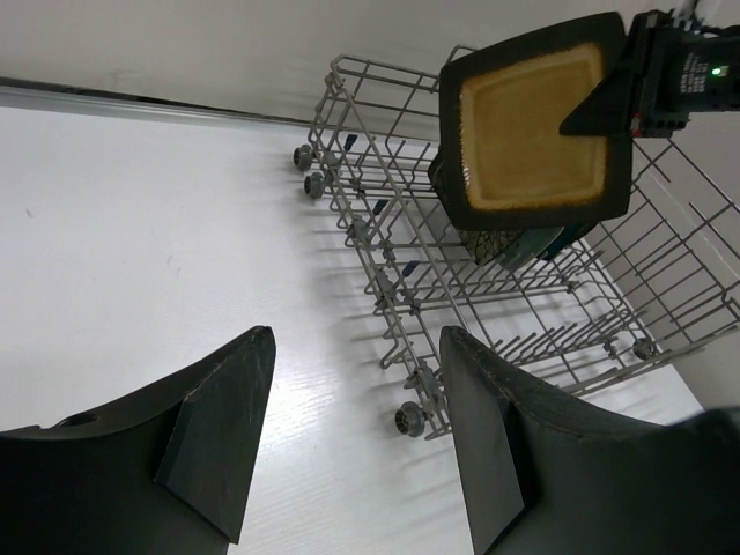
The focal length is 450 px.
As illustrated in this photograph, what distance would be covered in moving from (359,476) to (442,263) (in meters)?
0.32

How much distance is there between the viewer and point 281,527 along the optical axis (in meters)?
0.37

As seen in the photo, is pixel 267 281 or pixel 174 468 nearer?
pixel 174 468

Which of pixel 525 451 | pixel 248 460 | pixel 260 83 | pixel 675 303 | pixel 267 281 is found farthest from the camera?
pixel 675 303

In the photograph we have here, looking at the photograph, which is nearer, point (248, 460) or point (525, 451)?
point (525, 451)

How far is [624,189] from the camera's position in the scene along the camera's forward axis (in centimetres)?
43.2

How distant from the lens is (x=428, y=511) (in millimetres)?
435

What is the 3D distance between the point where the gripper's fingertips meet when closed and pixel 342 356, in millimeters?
351

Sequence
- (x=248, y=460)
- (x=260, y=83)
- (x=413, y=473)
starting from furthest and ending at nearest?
(x=260, y=83), (x=413, y=473), (x=248, y=460)

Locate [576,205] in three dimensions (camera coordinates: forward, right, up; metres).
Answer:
(0.462, 0.209, 0.081)

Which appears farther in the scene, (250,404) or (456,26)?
(456,26)

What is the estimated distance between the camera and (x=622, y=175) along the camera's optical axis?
16.95 inches

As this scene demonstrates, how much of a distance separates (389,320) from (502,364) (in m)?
0.40

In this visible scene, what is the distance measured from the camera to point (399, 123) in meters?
0.78

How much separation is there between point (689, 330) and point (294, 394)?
0.70m

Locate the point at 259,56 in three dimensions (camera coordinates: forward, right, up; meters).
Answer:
(0.603, -0.153, 0.307)

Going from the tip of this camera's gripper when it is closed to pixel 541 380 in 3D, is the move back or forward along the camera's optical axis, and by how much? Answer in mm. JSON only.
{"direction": "back", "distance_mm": 53}

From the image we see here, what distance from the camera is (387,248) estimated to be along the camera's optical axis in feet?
1.84

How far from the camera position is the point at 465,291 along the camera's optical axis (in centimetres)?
62.9

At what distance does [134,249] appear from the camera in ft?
1.51

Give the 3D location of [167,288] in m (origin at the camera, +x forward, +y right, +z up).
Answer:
(0.451, -0.206, -0.004)

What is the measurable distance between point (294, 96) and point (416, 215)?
0.845ft

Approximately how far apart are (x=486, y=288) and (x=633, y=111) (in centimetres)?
31.3

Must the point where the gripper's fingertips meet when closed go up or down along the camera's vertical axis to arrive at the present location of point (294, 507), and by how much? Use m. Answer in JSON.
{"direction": "down", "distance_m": 0.175}

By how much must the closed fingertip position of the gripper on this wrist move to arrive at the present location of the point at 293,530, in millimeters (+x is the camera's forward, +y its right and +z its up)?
(227, -61, -190)

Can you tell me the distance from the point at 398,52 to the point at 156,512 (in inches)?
28.69

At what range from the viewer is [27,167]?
45.7cm
